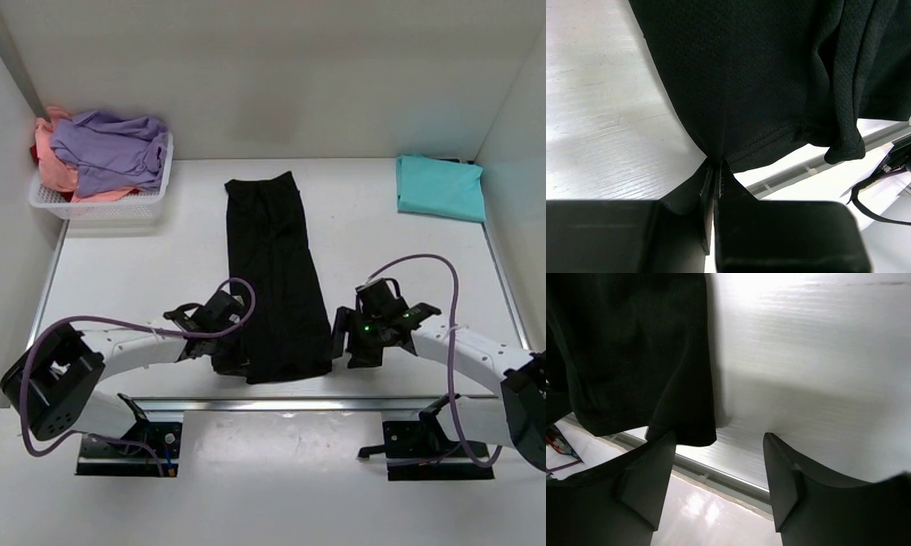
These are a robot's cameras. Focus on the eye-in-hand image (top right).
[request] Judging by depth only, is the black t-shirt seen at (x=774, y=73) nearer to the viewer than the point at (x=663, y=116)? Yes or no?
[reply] No.
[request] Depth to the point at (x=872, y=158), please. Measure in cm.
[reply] 29.4 centimeters.
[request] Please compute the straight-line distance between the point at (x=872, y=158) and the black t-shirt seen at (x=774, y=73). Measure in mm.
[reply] 239 millimeters.
